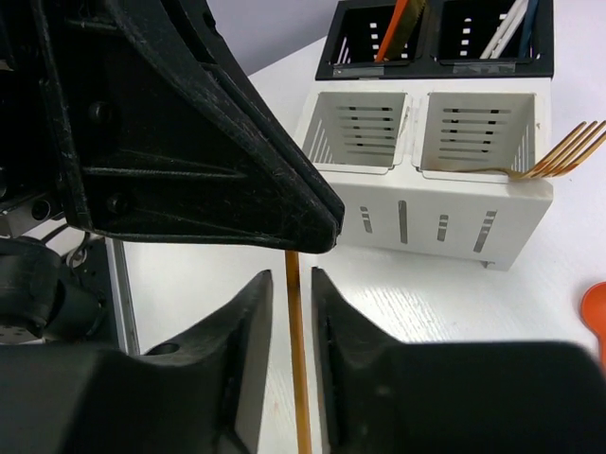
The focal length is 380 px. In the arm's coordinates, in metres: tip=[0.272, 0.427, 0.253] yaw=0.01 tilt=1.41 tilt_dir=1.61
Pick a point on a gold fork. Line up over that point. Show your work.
Gold fork: at (573, 150)
Going straight down, the gripper lands at: (291, 277)
Error right in the picture ~ 0.142 m
Error up in the picture ~ 0.075 m
Picture right, in the arm's axes = (cos(yaw), sin(yaw)) = (cos(0.01), sin(0.01)) = (1.000, 0.010)
Picture up, in the arm's axes = (-sin(yaw), cos(yaw)) = (-0.010, 1.000)
Move = error right * picture right + error up * picture up = 0.142 * (1.000, 0.010) + 0.075 * (-0.010, 1.000) = (0.141, 0.076) m
Target = tip + move = (0.272, 0.427) + (0.141, 0.076) = (0.413, 0.503) m
Distance to move = sqrt(0.141**2 + 0.076**2) = 0.160 m
Lined up already (within 0.02 m)? 0.160 >= 0.02, so no
